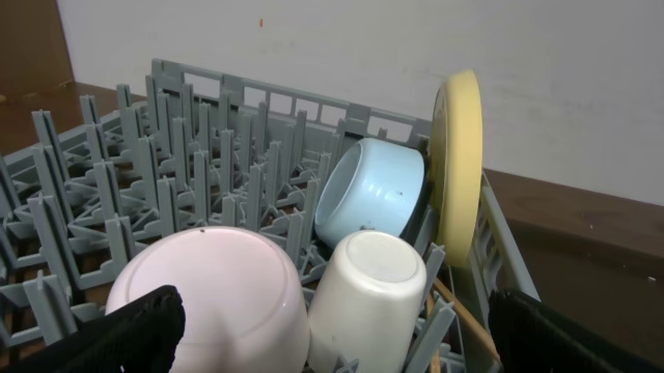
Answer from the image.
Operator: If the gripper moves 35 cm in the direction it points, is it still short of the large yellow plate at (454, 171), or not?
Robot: No
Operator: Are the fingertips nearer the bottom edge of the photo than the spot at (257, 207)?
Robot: Yes.
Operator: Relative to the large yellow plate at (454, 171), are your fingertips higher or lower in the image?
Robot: In the image, the fingertips appear lower than the large yellow plate at (454, 171).
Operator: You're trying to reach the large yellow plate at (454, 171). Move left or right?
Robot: With the gripper as reference, the large yellow plate at (454, 171) sits to the right.
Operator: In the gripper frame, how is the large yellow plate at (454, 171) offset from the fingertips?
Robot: In the gripper's own frame, the offset from the fingertips to the large yellow plate at (454, 171) is 8.7 cm to the right, 2.4 cm down and 15.2 cm forward.
